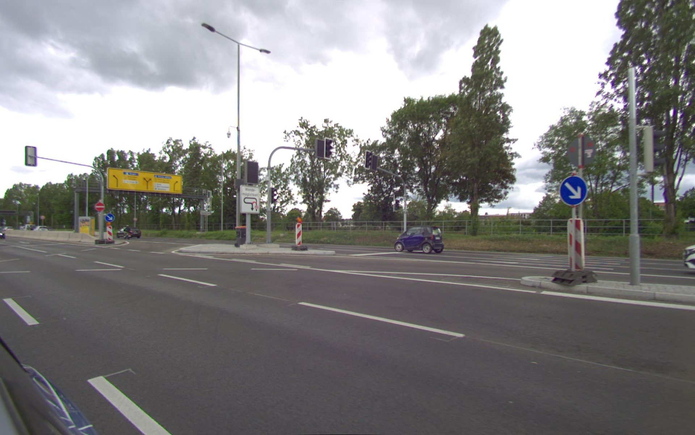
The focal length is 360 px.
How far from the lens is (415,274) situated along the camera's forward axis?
9.69m

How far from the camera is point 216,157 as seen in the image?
211 feet

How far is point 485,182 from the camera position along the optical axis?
3203 cm

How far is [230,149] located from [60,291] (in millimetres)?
53119

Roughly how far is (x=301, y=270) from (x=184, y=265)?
4.65 meters

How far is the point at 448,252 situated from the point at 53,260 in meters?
18.3

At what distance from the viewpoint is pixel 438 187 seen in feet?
121

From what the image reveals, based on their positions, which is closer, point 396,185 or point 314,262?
point 314,262

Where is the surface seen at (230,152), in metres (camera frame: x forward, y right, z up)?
(61.57, -19.10, 10.60)

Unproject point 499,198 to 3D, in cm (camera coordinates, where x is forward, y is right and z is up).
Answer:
(3237, 1412, 152)

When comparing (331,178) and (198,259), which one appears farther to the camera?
(331,178)

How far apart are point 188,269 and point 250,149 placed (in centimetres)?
4844

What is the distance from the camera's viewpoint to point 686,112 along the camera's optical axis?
18.4 meters

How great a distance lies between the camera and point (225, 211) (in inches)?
2336

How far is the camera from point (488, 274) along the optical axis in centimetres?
992

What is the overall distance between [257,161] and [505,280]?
52.9 m

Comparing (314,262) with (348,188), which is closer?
(314,262)

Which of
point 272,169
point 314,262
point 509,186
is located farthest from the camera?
point 509,186

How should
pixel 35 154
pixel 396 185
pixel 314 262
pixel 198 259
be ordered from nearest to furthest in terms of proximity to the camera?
1. pixel 314 262
2. pixel 198 259
3. pixel 35 154
4. pixel 396 185

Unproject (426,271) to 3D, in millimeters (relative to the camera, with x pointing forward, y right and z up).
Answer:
(10188, 2372, -1521)

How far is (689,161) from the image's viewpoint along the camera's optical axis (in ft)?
64.6

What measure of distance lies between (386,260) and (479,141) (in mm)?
17578

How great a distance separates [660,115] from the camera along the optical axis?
20542 millimetres
